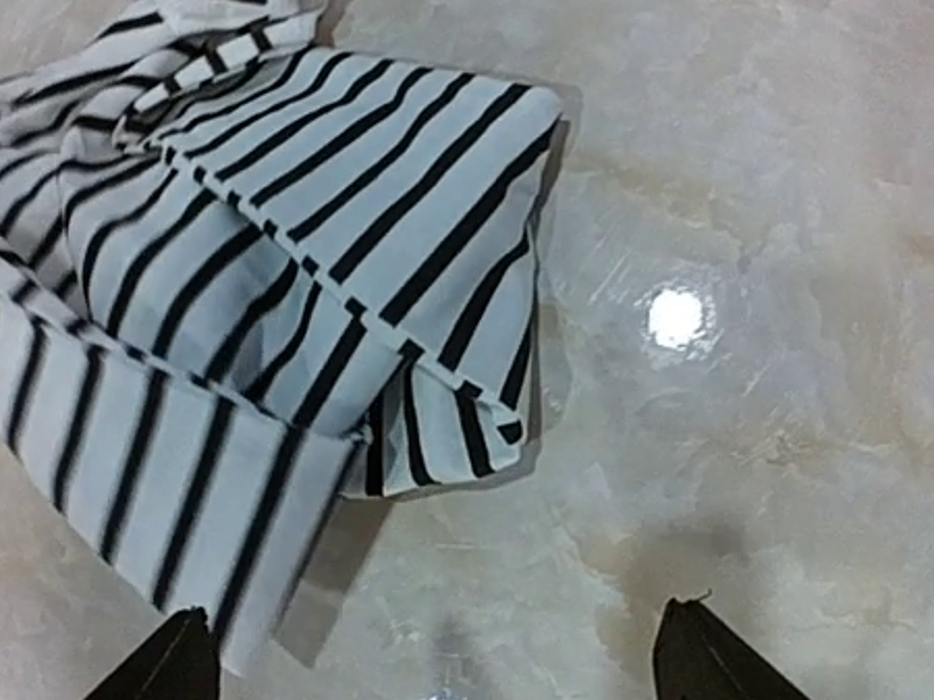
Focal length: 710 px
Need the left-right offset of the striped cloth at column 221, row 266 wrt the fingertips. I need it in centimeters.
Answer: left by 6.2
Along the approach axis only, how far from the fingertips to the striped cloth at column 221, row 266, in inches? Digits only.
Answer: 4.9
